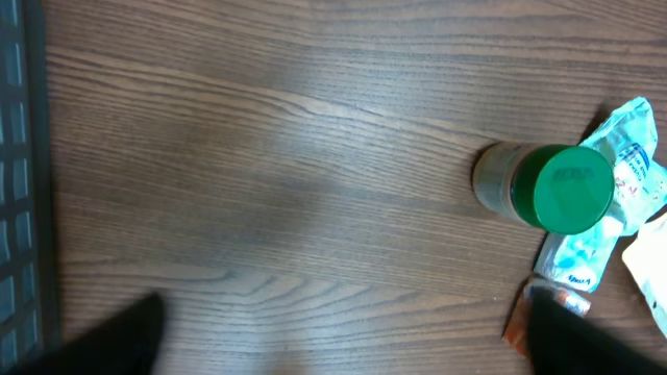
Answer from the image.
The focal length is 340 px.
**Question:** the depth at the spot at (x=532, y=195)? Use cm.
**Answer:** 24.0

**Question:** Tell me the distance from the viewpoint to the spot at (x=647, y=181). Use cm.
**Answer:** 31.5

**Question:** Give the depth of the spot at (x=49, y=68) relative to the camera. Use cm.
**Answer:** 25.6

**Question:** Tell me how far into the scene the spot at (x=66, y=285) sits, measured from the camera. Use cm.
**Answer:** 28.4

**Question:** Which sits in front relative to the camera, the spot at (x=420, y=255) or the spot at (x=47, y=159)?
**Answer:** spot at (x=47, y=159)

**Question:** What's the distance to the spot at (x=351, y=46) from the camera position? Use cm.
**Answer:** 28.4

**Question:** Calculate the distance from the spot at (x=351, y=46) to the spot at (x=47, y=159). Use cm.
**Answer:** 25.6

